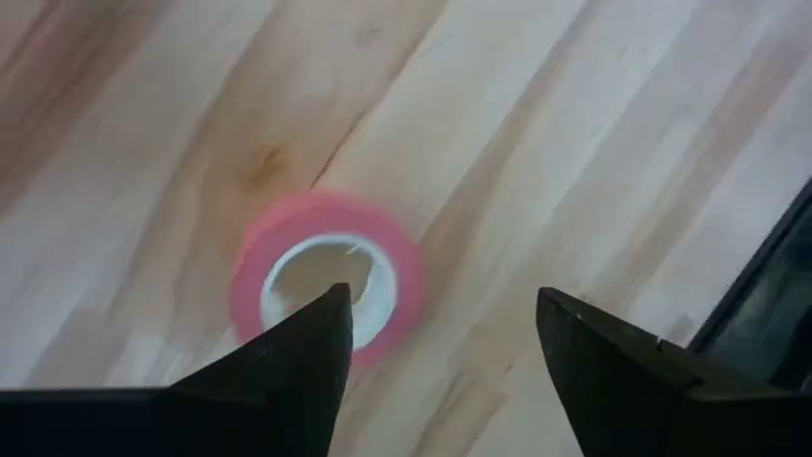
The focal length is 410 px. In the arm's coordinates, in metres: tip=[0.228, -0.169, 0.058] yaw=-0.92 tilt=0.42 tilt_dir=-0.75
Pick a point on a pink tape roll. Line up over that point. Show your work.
Pink tape roll: at (314, 216)
Where the gripper would land: (390, 256)
Error right in the picture ~ -0.026 m
Error up in the picture ~ 0.017 m
Picture right, in the arm's axes = (cos(yaw), sin(yaw)) = (cos(-0.92), sin(-0.92)) = (0.606, -0.796)
Picture up, in the arm's axes = (-sin(yaw), cos(yaw)) = (0.796, 0.606)
Move = error right * picture right + error up * picture up = -0.026 * (0.606, -0.796) + 0.017 * (0.796, 0.606) = (-0.002, 0.031) m
New position = tip + move = (0.228, -0.169) + (-0.002, 0.031) = (0.226, -0.138) m
Length of the move = sqrt((-0.002)**2 + 0.031**2) = 0.031 m
Lined up already (within 0.02 m)? 0.031 >= 0.02, so no
